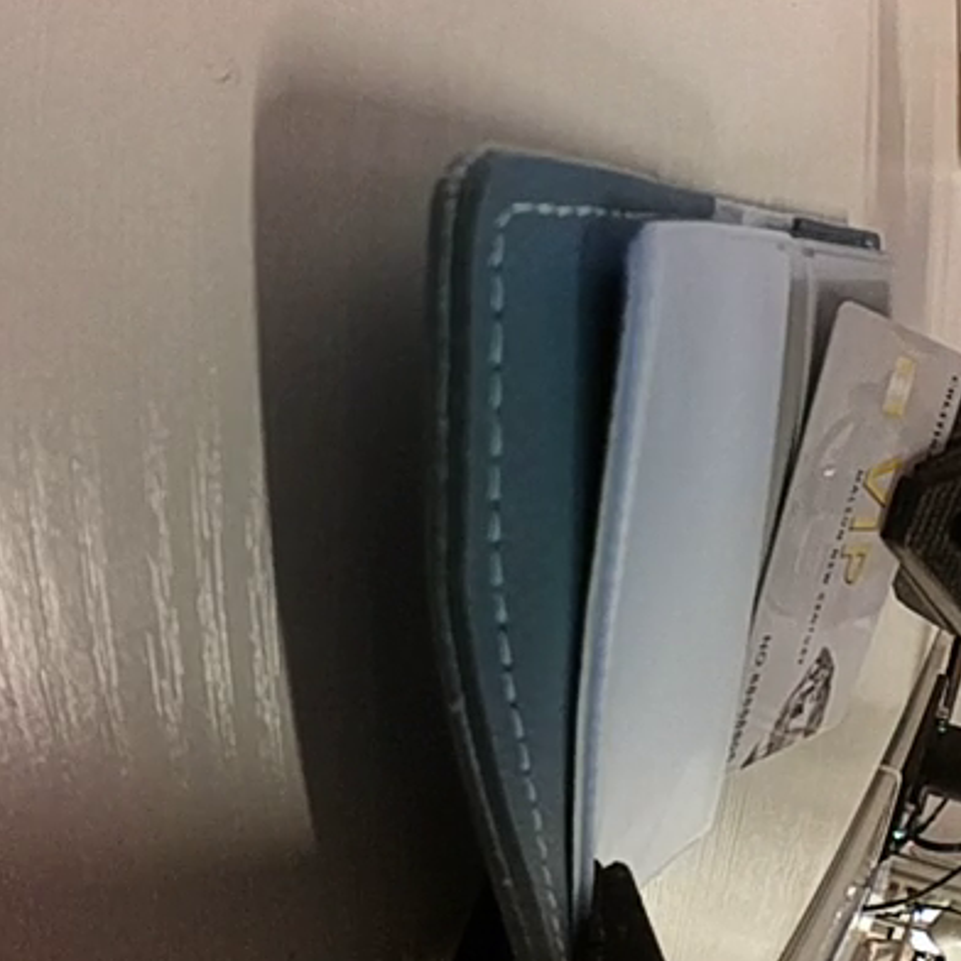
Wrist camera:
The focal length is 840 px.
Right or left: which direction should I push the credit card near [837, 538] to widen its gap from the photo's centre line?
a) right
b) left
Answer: a
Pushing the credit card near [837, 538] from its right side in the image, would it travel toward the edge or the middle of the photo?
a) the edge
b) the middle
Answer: b
